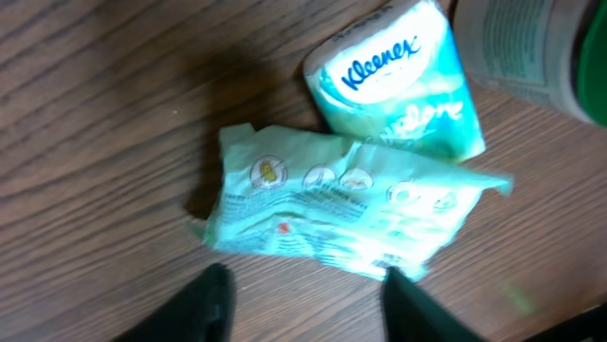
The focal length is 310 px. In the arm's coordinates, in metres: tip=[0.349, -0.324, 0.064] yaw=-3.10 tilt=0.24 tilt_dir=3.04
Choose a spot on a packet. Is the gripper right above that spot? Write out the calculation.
Packet: pixel (342, 200)
Where the gripper would land: (282, 217)
Offset right in the picture ≈ 0.023 m
Offset up in the picture ≈ 0.008 m
Picture right, in the arm's axes = (cos(yaw), sin(yaw)) = (cos(-3.10), sin(-3.10)) = (-0.999, -0.042)
Picture up, in the arm's axes = (-sin(yaw), cos(yaw)) = (0.042, -0.999)
Move = offset right * picture right + offset up * picture up = 0.023 * (-0.999, -0.042) + 0.008 * (0.042, -0.999) = (-0.023, -0.009) m
New position = tip + move = (0.349, -0.324) + (-0.023, -0.009) = (0.326, -0.333) m
Length of the move = sqrt((-0.023)^2 + (-0.009)^2) = 0.025 m
Lined up (within 0.02 m)? 0.025 >= 0.02, so no
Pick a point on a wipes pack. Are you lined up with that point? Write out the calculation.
Wipes pack: pixel (386, 81)
Where the gripper would land: (282, 217)
Offset right in the picture ≈ 0.043 m
Offset up in the picture ≈ 0.050 m
Picture right, in the arm's axes = (cos(yaw), sin(yaw)) = (cos(-3.10), sin(-3.10)) = (-0.999, -0.042)
Picture up, in the arm's axes = (-sin(yaw), cos(yaw)) = (0.042, -0.999)
Move = offset right * picture right + offset up * picture up = 0.043 * (-0.999, -0.042) + 0.050 * (0.042, -0.999) = (-0.041, -0.052) m
New position = tip + move = (0.349, -0.324) + (-0.041, -0.052) = (0.308, -0.376) m
Length of the move = sqrt((-0.041)^2 + (-0.052)^2) = 0.066 m
Lined up (within 0.02 m)? 0.066 >= 0.02, so no
